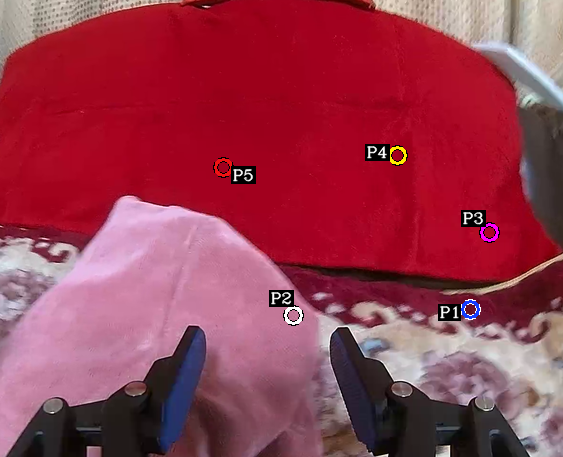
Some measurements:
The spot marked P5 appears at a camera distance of 17.1 inches.
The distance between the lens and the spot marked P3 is 16.6 inches.
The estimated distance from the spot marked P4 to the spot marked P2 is 13.7 inches.
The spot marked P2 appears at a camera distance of 6.9 inches.
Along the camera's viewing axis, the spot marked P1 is 13.9 inches out.
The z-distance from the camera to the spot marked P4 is 16.7 inches.
